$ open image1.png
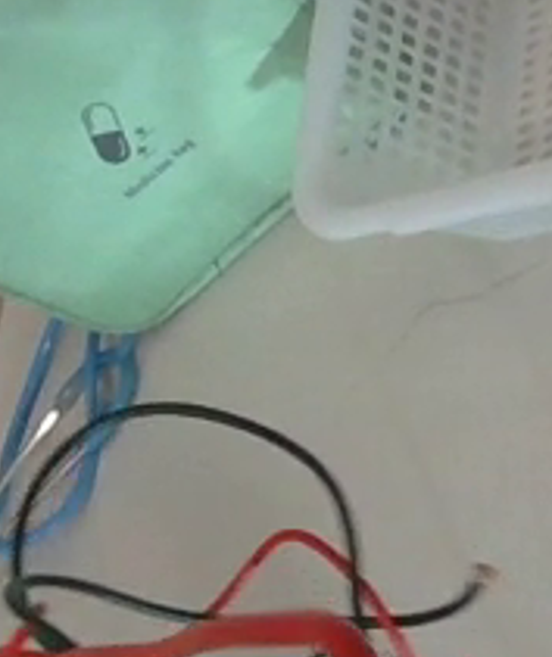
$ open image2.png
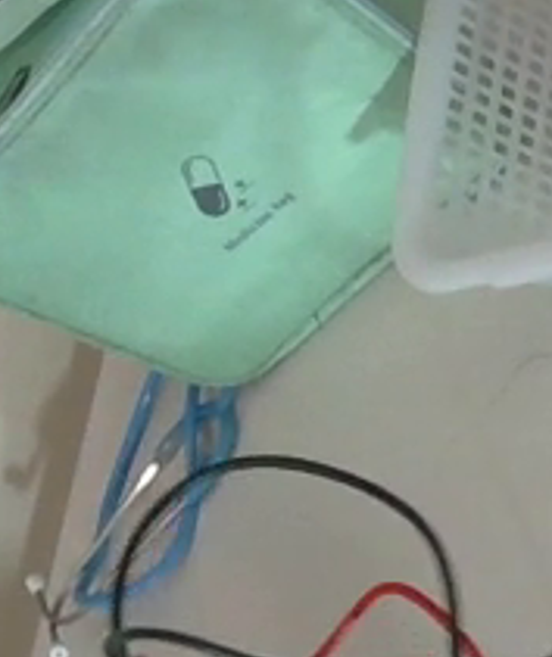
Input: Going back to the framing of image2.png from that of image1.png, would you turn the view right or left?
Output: left
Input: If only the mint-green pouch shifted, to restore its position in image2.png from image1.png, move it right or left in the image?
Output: right
